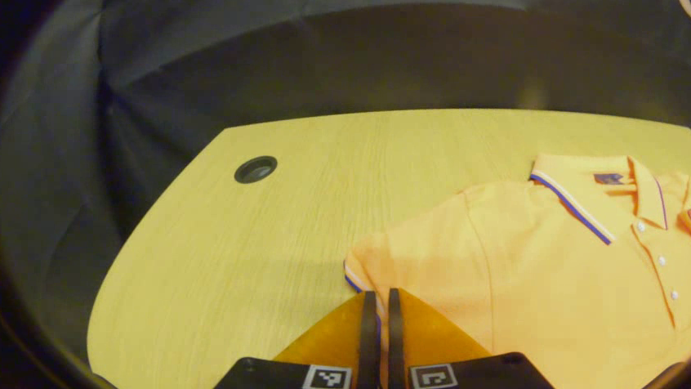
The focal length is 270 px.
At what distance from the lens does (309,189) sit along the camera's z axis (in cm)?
23.7

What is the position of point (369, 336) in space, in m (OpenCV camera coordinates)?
(0.008, 0.068, 0.095)

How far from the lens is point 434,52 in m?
0.277

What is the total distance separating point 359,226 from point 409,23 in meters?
0.285

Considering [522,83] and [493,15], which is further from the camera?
[522,83]

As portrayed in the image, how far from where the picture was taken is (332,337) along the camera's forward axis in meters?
0.096

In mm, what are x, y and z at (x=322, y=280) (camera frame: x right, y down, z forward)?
(-16, 62, 159)

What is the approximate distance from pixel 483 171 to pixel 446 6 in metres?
0.239

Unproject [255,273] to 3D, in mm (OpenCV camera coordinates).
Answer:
(-65, 63, 170)

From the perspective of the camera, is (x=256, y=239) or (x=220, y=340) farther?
(x=256, y=239)

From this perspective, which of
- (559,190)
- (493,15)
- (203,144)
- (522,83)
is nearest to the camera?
(559,190)

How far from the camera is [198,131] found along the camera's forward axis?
0.462 metres

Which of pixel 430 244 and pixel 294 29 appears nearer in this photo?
pixel 430 244

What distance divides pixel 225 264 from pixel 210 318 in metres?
0.051

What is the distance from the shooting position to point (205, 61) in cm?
34.6

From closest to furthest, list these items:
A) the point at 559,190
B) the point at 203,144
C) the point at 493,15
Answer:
the point at 559,190 → the point at 493,15 → the point at 203,144

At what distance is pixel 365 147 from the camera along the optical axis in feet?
0.921

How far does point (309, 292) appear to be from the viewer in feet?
0.502

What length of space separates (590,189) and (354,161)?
241 mm

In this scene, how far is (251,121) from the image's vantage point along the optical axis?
1.383 feet

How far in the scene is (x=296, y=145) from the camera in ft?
1.020

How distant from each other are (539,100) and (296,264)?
39.8cm

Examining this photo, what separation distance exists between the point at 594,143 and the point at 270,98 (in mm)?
483
